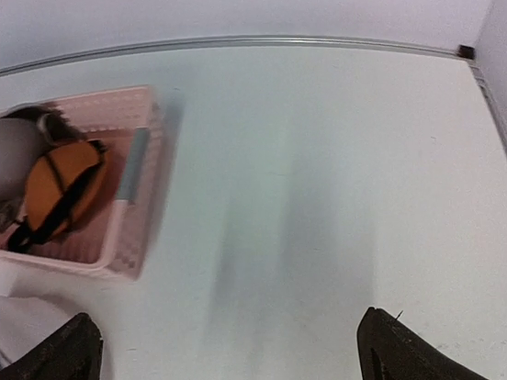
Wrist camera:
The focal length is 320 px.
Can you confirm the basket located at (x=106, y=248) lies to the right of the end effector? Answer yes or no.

no

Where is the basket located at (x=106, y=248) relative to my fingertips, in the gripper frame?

left: 0.099 m, down: 0.068 m and forward: 0.124 m

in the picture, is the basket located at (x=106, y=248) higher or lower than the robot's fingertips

higher

